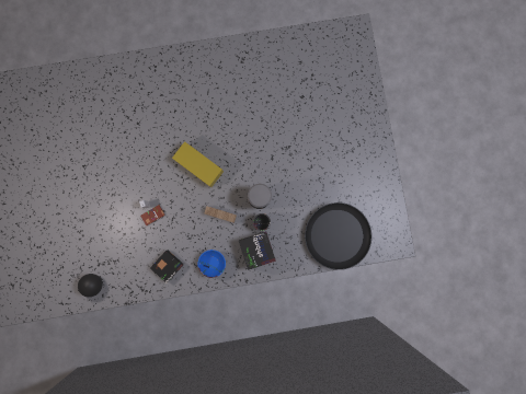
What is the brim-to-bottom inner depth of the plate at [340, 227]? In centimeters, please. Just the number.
2.0

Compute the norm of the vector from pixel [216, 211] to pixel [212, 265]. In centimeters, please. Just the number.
16.1

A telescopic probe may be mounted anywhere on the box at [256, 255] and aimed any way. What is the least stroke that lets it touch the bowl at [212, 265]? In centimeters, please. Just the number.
5.4

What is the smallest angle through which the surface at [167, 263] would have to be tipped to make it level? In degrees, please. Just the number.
0

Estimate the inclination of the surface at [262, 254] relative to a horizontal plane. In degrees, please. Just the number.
0

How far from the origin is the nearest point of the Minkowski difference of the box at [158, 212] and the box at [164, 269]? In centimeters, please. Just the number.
9.4

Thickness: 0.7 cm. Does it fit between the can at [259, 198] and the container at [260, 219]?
yes

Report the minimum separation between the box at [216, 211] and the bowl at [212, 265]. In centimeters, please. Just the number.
9.1

